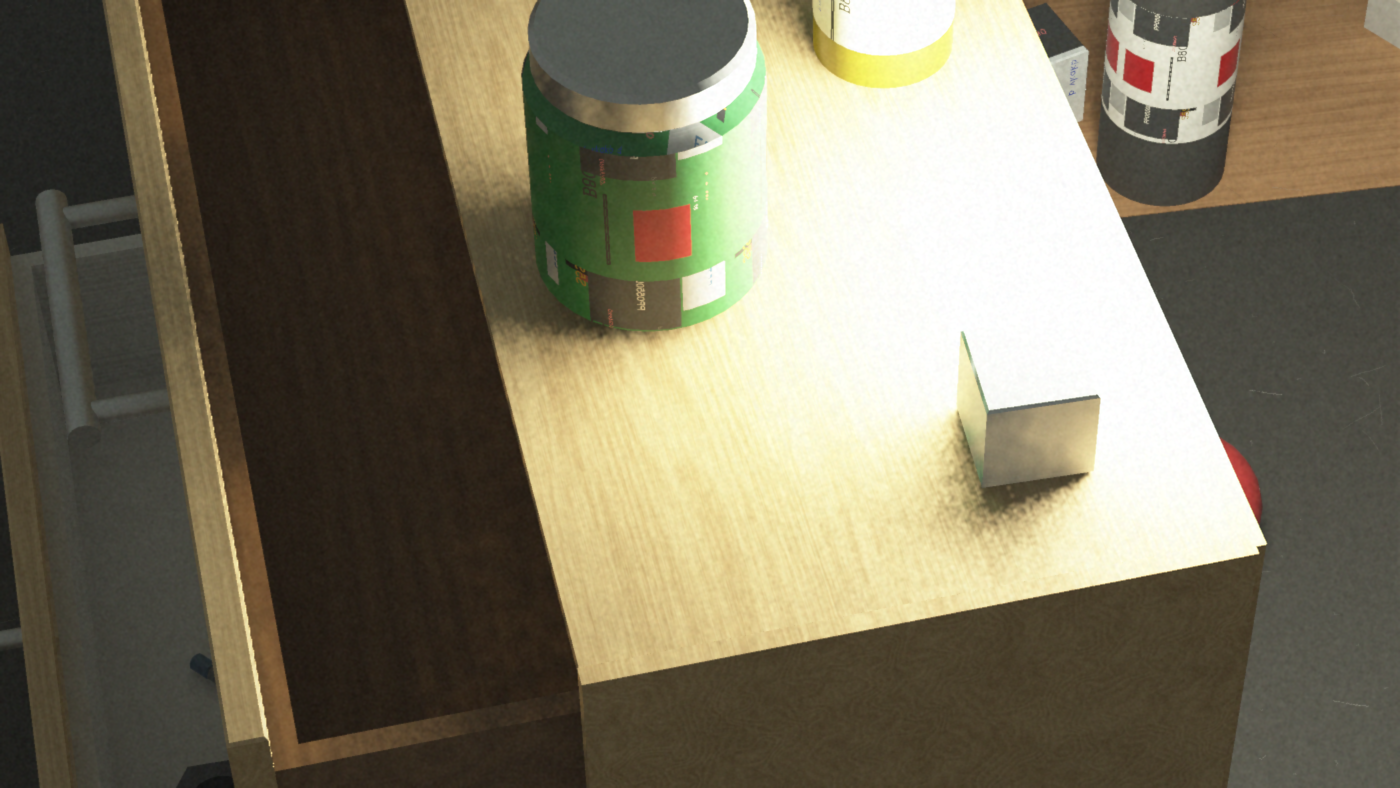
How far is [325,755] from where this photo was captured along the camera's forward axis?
97.0cm

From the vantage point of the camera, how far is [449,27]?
114.3cm

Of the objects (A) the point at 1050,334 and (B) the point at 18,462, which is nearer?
(A) the point at 1050,334

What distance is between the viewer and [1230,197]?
1556 millimetres

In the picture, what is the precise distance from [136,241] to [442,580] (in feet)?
1.21

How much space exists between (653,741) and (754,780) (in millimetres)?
42

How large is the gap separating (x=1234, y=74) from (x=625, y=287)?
56.9 centimetres

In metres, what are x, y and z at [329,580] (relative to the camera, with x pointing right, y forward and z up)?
(-0.123, 1.117, -0.062)

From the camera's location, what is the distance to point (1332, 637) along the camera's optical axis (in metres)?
1.38

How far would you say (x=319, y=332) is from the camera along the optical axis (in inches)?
47.02

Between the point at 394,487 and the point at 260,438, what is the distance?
2.10 inches

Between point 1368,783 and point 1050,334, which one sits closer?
point 1050,334

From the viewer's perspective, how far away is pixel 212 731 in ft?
4.42

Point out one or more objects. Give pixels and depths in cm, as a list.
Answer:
- jar (646,157): 98.2 cm

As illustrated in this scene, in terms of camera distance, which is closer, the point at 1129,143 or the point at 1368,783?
the point at 1368,783

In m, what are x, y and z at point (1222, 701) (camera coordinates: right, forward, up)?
(0.160, 1.029, -0.094)

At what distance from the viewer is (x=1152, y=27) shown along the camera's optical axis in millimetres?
1476

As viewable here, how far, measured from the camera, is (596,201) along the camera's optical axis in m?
1.00
